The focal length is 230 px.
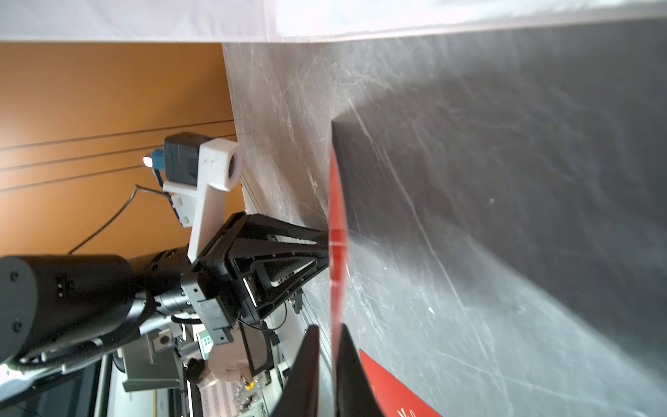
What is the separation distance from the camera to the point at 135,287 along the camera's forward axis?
0.190 meters

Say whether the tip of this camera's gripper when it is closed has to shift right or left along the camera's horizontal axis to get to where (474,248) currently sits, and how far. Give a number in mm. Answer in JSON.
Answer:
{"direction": "right", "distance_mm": 62}

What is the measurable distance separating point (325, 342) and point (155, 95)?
551 millimetres

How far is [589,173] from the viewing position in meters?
0.064

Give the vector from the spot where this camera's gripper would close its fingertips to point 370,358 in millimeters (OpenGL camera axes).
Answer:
(39, -81, -118)

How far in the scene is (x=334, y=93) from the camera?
0.162m

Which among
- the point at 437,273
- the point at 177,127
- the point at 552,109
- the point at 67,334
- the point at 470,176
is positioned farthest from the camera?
the point at 177,127

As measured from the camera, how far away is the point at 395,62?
111 millimetres

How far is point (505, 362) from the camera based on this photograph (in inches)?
3.91

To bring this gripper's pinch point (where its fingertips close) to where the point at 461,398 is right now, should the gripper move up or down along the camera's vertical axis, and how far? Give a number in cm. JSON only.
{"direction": "down", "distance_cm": 4.8}

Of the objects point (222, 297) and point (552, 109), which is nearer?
point (552, 109)

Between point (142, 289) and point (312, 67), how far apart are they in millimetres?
218

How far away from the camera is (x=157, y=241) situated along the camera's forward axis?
0.652 meters

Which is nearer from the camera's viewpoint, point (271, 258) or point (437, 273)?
point (437, 273)

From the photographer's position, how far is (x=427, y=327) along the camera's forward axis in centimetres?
13.7

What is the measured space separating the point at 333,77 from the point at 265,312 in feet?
0.582

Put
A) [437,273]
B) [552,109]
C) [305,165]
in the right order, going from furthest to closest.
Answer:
[305,165], [437,273], [552,109]

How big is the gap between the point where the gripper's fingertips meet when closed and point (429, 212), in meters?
0.071

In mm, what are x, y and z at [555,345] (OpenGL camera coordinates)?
(80, -46, -82)

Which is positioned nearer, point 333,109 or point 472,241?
point 472,241

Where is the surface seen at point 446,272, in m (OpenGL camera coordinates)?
(0.059, -0.032, -0.115)

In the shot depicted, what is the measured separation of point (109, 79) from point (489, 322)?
0.645 meters

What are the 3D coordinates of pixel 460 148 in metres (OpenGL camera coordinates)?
(0.054, 0.021, -0.094)

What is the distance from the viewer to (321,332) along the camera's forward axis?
0.334 m

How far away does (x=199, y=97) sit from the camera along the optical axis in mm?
525

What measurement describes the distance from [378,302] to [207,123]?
22.09 inches

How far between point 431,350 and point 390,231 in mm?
69
